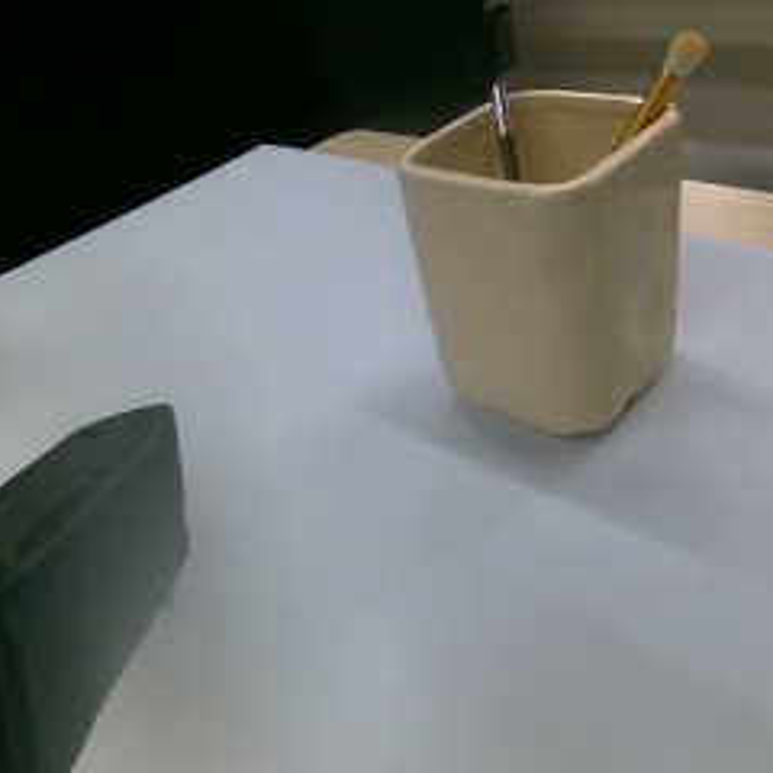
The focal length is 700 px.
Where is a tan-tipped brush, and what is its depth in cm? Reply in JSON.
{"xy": [687, 46], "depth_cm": 23.1}
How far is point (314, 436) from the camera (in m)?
0.312
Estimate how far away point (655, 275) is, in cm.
25.6
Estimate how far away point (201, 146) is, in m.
1.025
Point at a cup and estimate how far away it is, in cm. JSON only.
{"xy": [545, 249], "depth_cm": 22.1}
